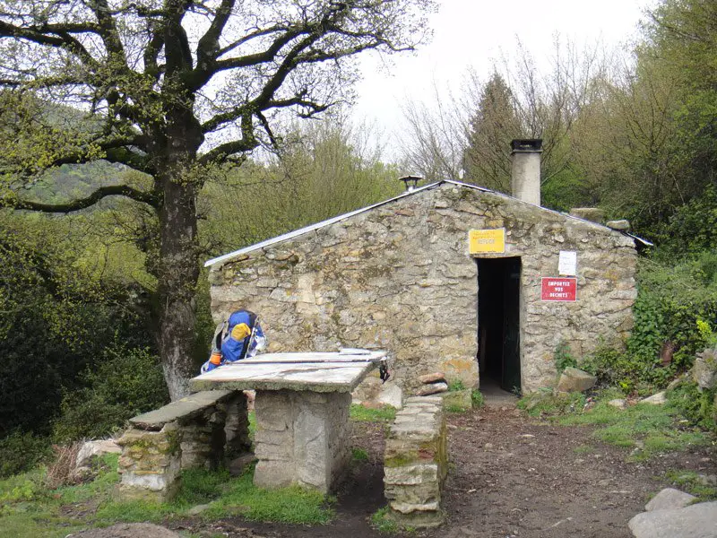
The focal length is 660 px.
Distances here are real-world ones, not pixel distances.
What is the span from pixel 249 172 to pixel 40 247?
15.8 feet

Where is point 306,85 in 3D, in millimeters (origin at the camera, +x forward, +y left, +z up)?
(13273, 1048, 3662)

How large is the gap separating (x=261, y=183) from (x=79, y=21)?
4.57 meters

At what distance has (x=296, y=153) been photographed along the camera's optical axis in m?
16.0

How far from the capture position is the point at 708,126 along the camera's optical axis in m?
12.3

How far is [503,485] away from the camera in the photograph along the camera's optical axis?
20.6ft

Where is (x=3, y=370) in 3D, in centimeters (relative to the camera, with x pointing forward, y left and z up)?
(1501, 803, -230)

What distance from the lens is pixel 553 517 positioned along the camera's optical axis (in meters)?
5.35

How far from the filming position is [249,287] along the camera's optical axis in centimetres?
987

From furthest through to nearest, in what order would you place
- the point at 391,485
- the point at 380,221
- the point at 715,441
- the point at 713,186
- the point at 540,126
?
the point at 540,126, the point at 713,186, the point at 380,221, the point at 715,441, the point at 391,485

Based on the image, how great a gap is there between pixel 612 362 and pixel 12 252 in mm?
9907

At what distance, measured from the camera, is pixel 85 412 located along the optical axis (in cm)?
1459

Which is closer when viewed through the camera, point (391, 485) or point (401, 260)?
point (391, 485)

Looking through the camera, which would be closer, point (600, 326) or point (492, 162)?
point (600, 326)

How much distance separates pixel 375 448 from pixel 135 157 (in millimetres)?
8049

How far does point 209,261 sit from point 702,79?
9.57 metres

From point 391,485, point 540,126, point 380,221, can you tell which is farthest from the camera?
point 540,126

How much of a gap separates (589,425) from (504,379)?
302cm

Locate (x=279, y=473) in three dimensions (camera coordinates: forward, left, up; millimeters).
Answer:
(5867, 700, -1809)

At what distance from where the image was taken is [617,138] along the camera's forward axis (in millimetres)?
13898

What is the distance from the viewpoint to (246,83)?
12484 mm

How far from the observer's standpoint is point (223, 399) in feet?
23.1

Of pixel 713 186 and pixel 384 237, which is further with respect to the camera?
pixel 713 186
